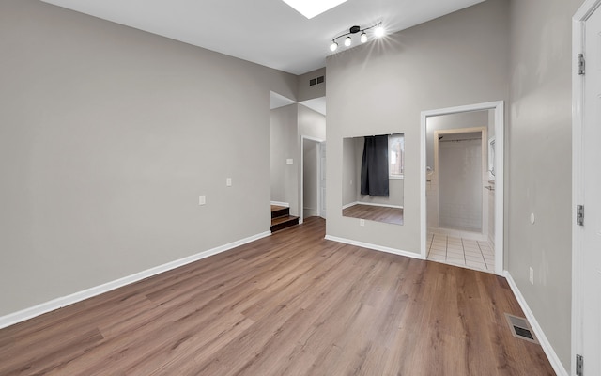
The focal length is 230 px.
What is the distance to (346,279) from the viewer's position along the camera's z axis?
2.74 metres

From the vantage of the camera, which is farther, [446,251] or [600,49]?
[446,251]

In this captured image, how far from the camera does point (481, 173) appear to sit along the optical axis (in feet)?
15.0

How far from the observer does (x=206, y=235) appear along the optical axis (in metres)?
3.50

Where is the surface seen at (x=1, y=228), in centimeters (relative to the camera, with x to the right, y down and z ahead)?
(-257, 35, 201)

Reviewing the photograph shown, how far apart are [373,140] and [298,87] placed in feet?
7.81

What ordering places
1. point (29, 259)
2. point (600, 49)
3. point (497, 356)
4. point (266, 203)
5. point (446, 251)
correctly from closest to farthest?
point (600, 49) → point (497, 356) → point (29, 259) → point (446, 251) → point (266, 203)

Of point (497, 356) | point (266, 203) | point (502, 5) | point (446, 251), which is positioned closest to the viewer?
point (497, 356)

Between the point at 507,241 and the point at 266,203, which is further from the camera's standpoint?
the point at 266,203

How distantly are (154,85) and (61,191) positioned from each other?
1.54 m

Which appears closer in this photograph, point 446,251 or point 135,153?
point 135,153

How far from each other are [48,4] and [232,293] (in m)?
3.31

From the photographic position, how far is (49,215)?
224cm

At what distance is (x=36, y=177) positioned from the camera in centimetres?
217

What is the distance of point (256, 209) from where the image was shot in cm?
430

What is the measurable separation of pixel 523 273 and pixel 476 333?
2.71 feet

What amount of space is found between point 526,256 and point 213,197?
370 centimetres

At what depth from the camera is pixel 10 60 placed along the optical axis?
2.04 meters

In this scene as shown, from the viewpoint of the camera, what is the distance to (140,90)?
2.79 metres

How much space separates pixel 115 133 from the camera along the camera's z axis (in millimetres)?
2611

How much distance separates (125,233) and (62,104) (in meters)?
1.44

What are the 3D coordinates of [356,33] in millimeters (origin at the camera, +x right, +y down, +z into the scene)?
(787, -2176, 3291)

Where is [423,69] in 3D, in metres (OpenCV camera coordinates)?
(1.66, -1.61, 3.17)
